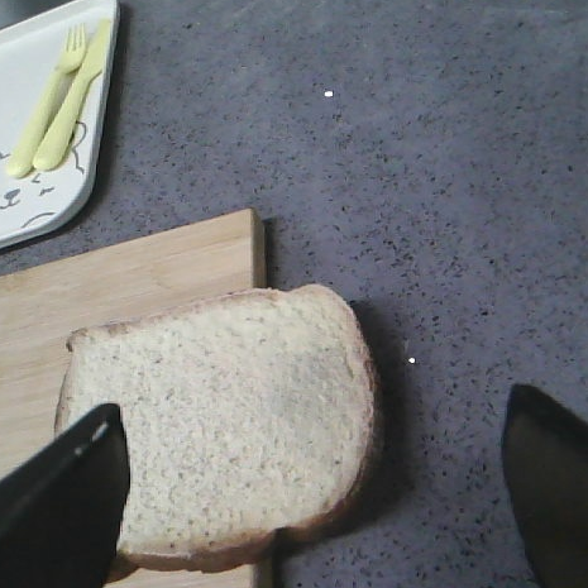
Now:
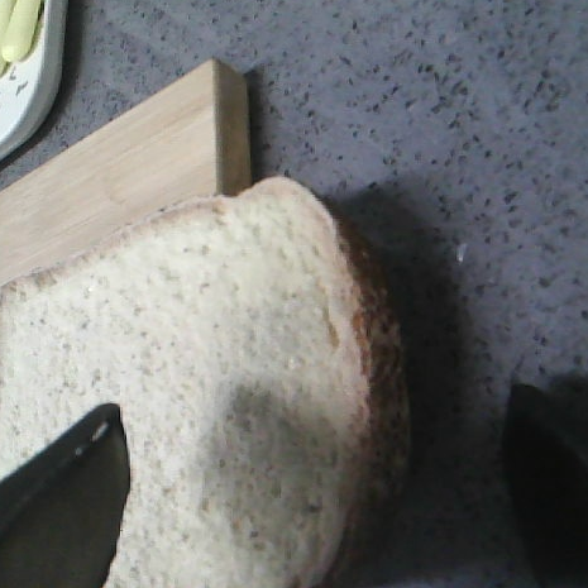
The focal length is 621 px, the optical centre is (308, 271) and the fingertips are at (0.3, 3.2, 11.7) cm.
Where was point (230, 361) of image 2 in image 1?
[281, 384]
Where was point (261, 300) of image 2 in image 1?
[303, 351]
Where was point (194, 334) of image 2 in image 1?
[254, 368]
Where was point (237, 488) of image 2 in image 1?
[286, 454]
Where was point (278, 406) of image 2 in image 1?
[315, 408]
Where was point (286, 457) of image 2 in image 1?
[320, 436]
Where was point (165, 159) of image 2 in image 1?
[208, 264]
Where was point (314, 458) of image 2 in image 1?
[338, 435]
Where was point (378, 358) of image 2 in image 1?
[376, 385]
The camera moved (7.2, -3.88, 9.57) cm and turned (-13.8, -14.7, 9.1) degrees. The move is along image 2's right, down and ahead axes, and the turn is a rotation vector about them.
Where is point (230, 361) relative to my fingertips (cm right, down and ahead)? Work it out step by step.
Same point in image 1: (281, 384)
Lens distortion: small
With the camera's turn undone = (281, 384) rotated by (13.8, 14.7, -9.1) degrees = (448, 224)
Parallax in x = 448 - 230 = 218 px
Pixels from centre = 448 - 308 = 140 px
Depth = (focal length × move right - pixels from centre × move ahead) / parallax = (621 × 7.2 - 140 × 9.57) / 218 = (4471.2 - 1339.8) / 218 = 3131.4 / 218 = 14.4 cm
Right of the camera = (x - centre x) × depth / focal length = (230 - 308) × 14.4 / 621 = -1.8 cm
Down from the camera = (y - centre y) × depth / focal length = (361 - 271) × 14.4 / 621 = 2.1 cm
Offset = (right, down, depth) - fingertips = (-1.8, 2.1, 14.4) - (0.3, 3.2, 11.7) = (-2.1, -1.1, 2.7) cm
Would closing now pinch that exact spot? no
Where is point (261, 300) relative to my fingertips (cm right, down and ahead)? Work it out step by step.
Same point in image 1: (303, 351)
Lens distortion: small
With the camera's turn undone = (303, 351) rotated by (13.8, 14.7, -9.1) degrees = (467, 187)
Parallax in x = 467 - 261 = 206 px
Pixels from centre = 467 - 308 = 159 px
Depth = (focal length × move right - pixels from centre × move ahead) / parallax = (621 × 7.2 - 159 × 9.57) / 206 = (4471.2 - 1521.63) / 206 = 2949.57 / 206 = 14.3 cm
Right of the camera = (x - centre x) × depth / focal length = (261 - 308) × 14.3 / 621 = -1.1 cm
Down from the camera = (y - centre y) × depth / focal length = (300 - 271) × 14.3 / 621 = 0.7 cm
Offset = (right, down, depth) - fingertips = (-1.1, 0.7, 14.3) - (0.3, 3.2, 11.7) = (-1.4, -2.5, 2.6) cm
Would closing now pinch that exact spot? no
